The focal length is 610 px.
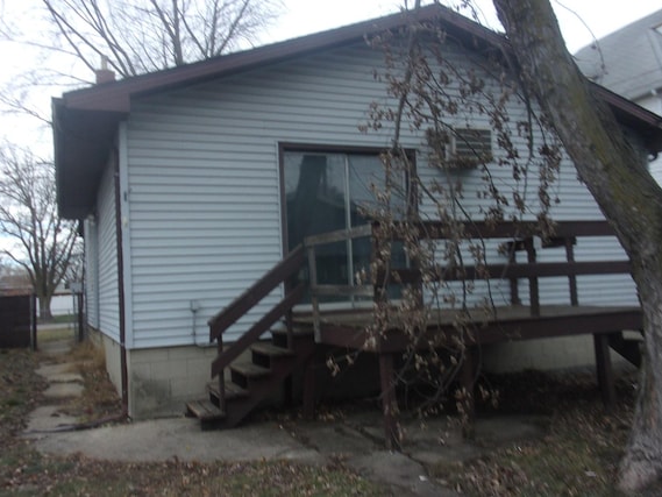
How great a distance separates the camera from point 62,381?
11.1m

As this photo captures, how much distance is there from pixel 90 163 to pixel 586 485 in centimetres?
856

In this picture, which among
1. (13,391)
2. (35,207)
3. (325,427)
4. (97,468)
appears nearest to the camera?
(97,468)

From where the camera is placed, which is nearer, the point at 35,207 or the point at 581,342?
the point at 581,342

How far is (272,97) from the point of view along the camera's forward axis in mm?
7958

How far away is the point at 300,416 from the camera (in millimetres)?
7065

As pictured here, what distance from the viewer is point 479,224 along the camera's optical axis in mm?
5947

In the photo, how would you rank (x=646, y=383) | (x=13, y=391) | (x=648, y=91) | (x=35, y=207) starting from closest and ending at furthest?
(x=646, y=383) < (x=13, y=391) < (x=648, y=91) < (x=35, y=207)

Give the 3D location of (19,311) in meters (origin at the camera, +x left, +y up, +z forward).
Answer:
(8.69, -1.75, 16.98)

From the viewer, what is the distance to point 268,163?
309 inches

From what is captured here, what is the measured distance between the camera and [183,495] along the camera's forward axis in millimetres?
4523

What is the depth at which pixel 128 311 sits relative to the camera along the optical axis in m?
7.05

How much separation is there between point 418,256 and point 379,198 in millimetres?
541

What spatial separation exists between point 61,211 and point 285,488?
1166 cm

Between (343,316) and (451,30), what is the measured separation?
4584 mm

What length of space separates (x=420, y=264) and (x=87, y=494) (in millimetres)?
3078

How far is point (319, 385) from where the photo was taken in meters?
7.88

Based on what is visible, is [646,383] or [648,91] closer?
[646,383]

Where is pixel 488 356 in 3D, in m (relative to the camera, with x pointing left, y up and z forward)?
(-2.31, -1.59, 8.91)

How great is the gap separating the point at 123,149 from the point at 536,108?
20.6 ft

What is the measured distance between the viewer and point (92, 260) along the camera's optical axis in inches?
561

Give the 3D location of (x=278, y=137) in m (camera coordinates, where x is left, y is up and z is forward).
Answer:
(0.68, 1.45, 7.94)

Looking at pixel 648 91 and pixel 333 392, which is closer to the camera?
pixel 333 392
